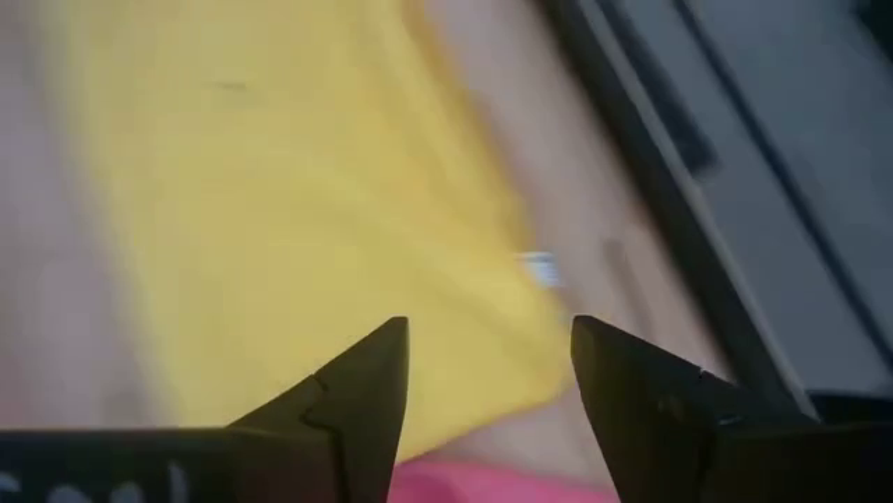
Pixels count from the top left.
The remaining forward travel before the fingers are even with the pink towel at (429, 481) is 6.3 centimetres.
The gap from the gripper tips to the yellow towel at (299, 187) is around 16.0 centimetres.
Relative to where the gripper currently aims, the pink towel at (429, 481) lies 2.0 centimetres to the left and 11.7 centimetres down.
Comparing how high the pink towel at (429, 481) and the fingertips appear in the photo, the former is lower.
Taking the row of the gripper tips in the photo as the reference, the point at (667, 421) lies below it.
